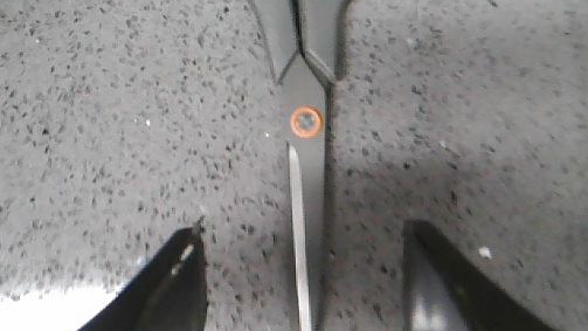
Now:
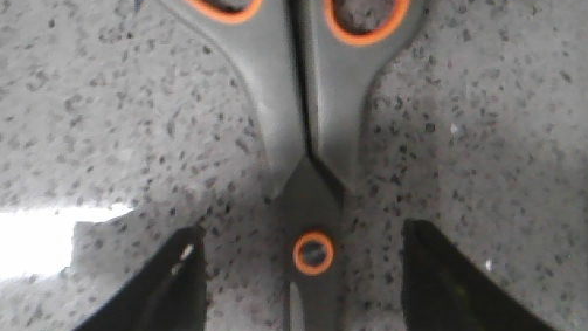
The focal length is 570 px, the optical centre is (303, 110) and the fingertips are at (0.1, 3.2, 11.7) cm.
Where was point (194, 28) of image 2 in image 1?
out of view
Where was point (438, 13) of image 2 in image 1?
out of view
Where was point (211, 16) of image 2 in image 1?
out of view
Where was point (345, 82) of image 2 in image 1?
out of view
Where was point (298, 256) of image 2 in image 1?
[294, 124]
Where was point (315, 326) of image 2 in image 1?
[308, 179]
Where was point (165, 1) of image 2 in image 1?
out of view
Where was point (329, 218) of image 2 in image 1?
[317, 97]
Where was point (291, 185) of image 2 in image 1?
[288, 72]
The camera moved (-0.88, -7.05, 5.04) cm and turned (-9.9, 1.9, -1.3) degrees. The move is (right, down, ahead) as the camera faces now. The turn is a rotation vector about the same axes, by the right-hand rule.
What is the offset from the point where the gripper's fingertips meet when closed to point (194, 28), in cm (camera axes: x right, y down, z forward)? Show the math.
In image 1: out of view, so can't triangulate
Depth: about 15.3 cm
Right of the camera = (x - centre x) * depth / focal length = (194 - 303) * 15.3 / 570 = -2.9 cm
Down from the camera = (y - centre y) * depth / focal length = (28 - 110) * 15.3 / 570 = -2.2 cm
Offset = (right, down, depth) - fingertips = (-2.9, -2.2, 15.3) - (0.1, 3.2, 11.7) = (-3.0, -5.4, 3.6) cm
Between the fingers? no
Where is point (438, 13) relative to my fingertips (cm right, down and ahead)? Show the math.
In image 1: out of view, so can't triangulate
Depth: about 16.7 cm
Right of the camera = (x - centre x) * depth / focal length = (438 - 303) * 16.7 / 570 = 4.0 cm
Down from the camera = (y - centre y) * depth / focal length = (13 - 110) * 16.7 / 570 = -2.8 cm
Offset = (right, down, depth) - fingertips = (4.0, -2.8, 16.7) - (0.1, 3.2, 11.7) = (3.9, -6.0, 5.0) cm
Between the fingers? no
